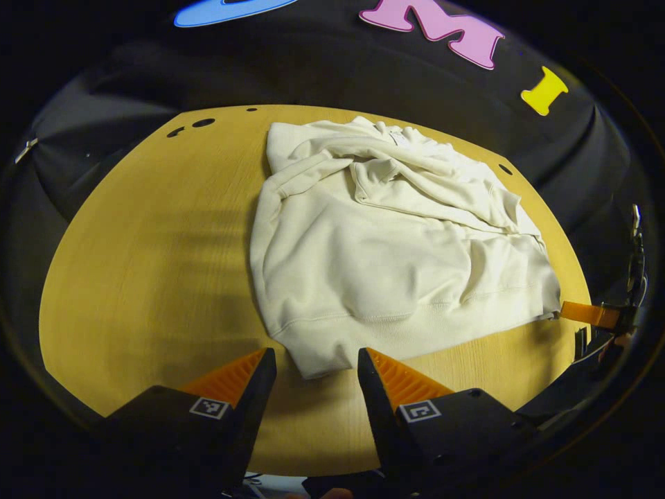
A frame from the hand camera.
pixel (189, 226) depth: 20.6 centimetres
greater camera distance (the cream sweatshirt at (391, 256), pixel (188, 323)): the cream sweatshirt at (391, 256)
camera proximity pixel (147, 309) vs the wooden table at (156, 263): pixel (147, 309)
